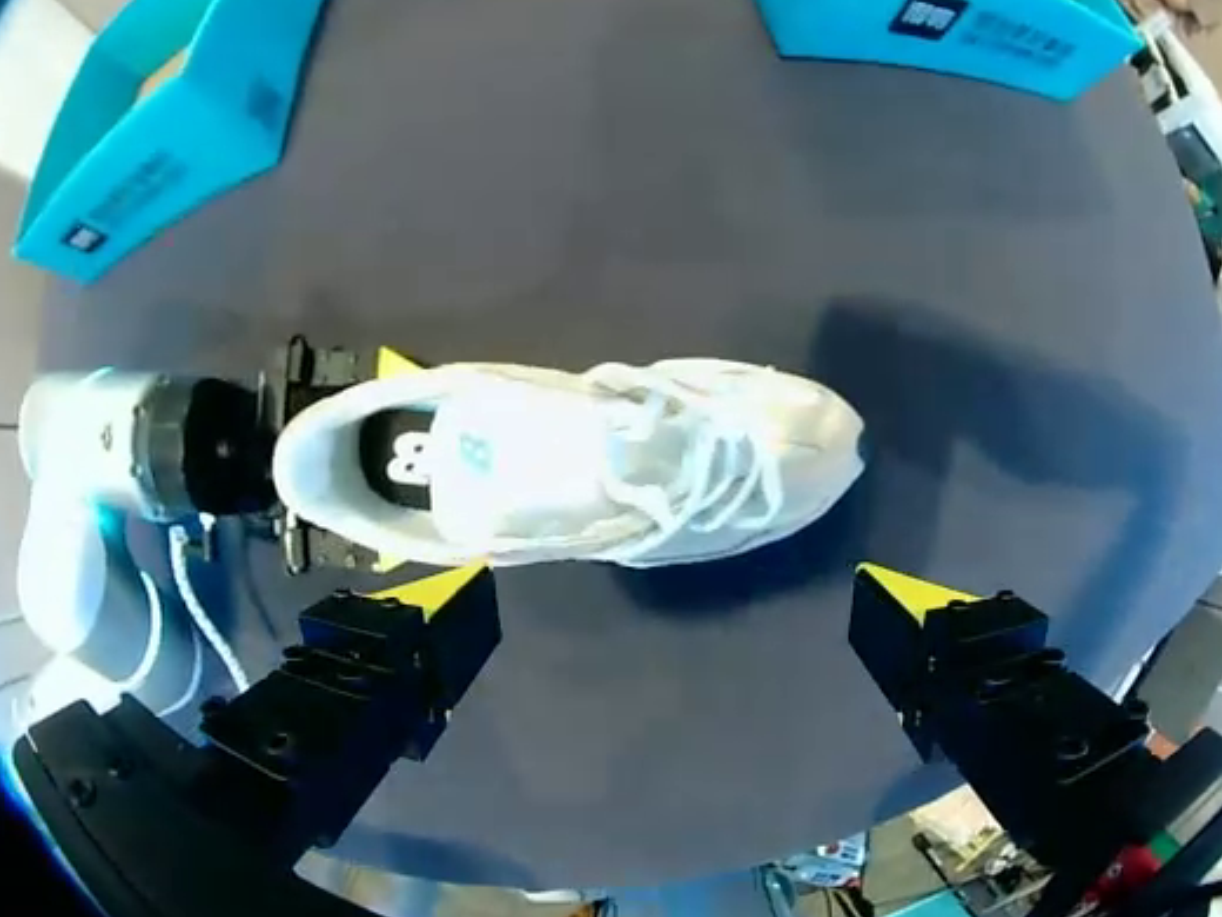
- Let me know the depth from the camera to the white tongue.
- approximately 18.7 centimetres
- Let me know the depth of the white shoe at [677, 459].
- approximately 19.9 centimetres
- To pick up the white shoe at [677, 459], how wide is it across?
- approximately 7.4 centimetres
